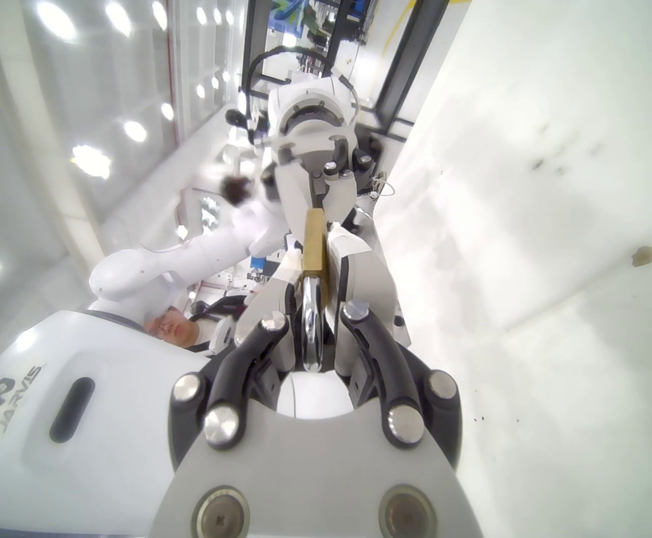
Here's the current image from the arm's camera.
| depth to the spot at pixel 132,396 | 11 in |
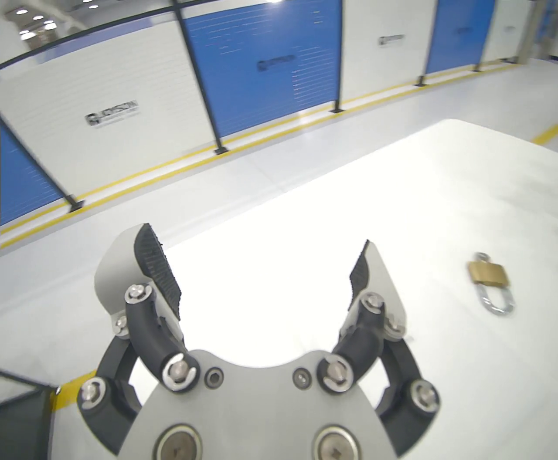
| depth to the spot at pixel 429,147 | 20 in |
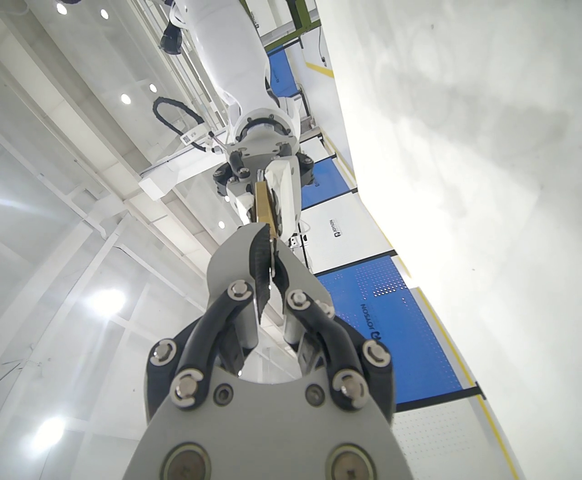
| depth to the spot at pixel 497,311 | 9 in |
